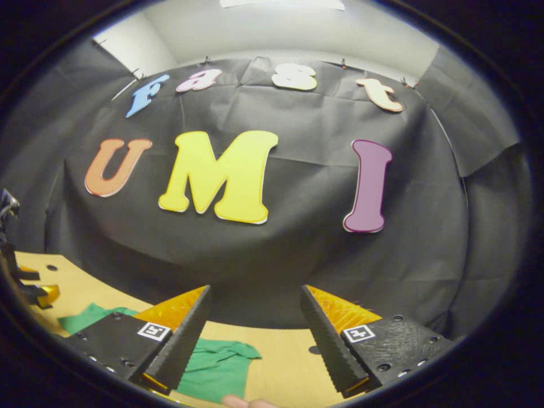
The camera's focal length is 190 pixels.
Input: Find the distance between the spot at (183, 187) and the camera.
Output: Somewhere near 49.7 centimetres.
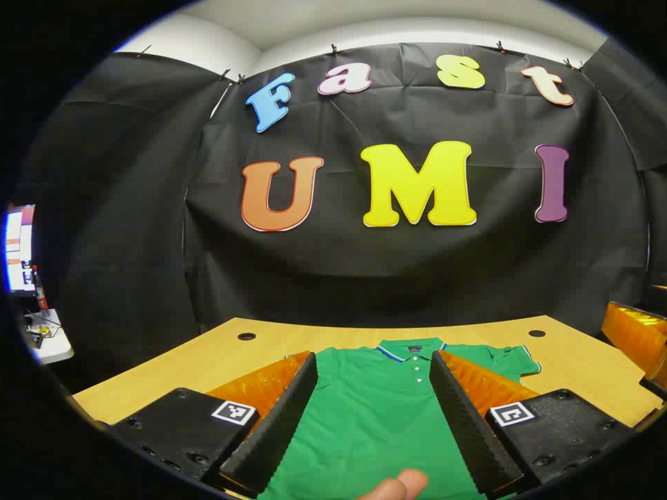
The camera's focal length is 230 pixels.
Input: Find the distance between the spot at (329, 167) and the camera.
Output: Somewhere near 66.8 centimetres.
